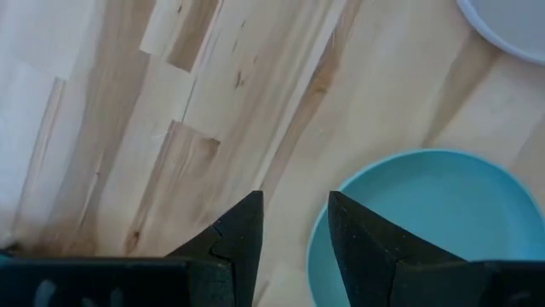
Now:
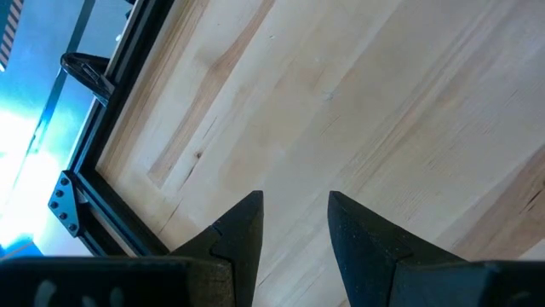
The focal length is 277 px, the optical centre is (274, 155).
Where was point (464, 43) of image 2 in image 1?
out of view
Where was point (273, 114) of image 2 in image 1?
out of view
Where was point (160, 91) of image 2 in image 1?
out of view
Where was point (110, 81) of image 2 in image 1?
out of view
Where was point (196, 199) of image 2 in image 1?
out of view
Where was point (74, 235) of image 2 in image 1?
out of view
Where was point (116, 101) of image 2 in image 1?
out of view
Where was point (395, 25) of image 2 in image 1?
out of view
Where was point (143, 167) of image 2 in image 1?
out of view
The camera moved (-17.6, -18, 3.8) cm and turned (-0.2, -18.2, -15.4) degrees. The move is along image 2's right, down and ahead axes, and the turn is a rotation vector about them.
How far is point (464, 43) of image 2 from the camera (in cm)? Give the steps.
Same point in image 1: out of view, so can't triangulate
Estimated depth ≈ 19.1 cm
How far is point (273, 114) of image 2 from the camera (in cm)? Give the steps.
Same point in image 1: out of view, so can't triangulate
Estimated depth ≈ 24.9 cm
